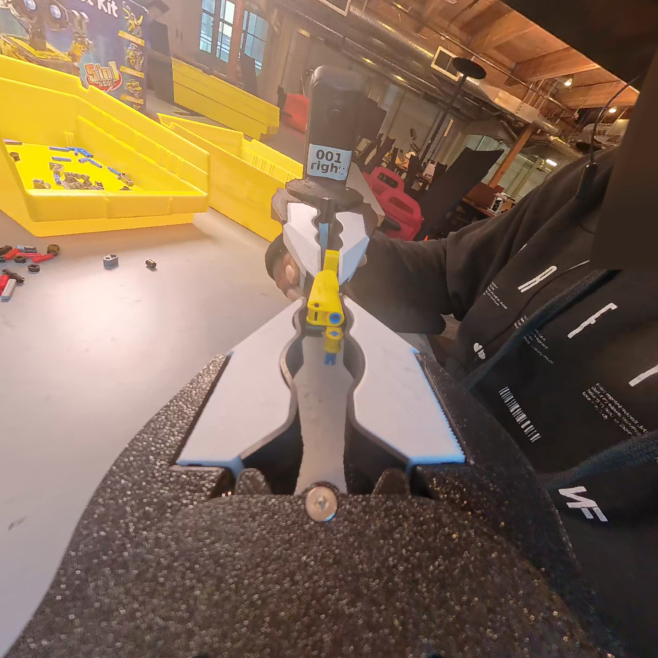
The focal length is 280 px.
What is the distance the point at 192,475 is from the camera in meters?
0.06

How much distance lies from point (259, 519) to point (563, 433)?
237 mm

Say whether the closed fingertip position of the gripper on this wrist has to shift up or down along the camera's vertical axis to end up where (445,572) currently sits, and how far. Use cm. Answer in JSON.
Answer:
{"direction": "down", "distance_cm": 5.3}

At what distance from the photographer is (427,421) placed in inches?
2.87

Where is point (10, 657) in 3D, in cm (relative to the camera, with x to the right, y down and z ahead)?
(-4.6, 4.7, 4.0)

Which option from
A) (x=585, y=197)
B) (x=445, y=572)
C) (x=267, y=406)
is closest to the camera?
(x=445, y=572)

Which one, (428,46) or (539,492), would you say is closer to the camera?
(539,492)

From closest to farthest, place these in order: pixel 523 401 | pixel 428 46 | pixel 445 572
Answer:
pixel 445 572, pixel 523 401, pixel 428 46

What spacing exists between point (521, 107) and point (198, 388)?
7.23 meters

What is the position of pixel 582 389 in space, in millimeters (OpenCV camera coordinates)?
(182, 44, 198)

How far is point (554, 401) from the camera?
21.1 cm

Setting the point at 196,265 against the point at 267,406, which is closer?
the point at 267,406

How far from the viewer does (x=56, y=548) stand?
13.0cm

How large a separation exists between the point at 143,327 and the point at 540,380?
341mm

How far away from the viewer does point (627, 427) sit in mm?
169

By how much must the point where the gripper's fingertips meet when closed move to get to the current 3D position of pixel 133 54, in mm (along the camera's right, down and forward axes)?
(-351, -478, 342)

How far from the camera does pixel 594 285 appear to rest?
0.22 m

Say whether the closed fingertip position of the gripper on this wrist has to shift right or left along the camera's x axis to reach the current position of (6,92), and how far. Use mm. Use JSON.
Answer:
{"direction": "left", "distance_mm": 439}

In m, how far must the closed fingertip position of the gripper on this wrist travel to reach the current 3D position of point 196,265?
0.27

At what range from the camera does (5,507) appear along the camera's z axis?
0.13 m

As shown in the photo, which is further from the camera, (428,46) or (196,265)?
(428,46)

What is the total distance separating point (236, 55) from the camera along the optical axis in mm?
3908

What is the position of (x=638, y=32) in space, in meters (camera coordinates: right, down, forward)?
(3.101, -2.974, 2.768)

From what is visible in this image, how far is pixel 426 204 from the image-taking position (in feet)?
4.11

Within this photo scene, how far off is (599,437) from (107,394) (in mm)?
330

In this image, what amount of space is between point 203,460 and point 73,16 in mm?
700

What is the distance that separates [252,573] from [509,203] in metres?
4.81
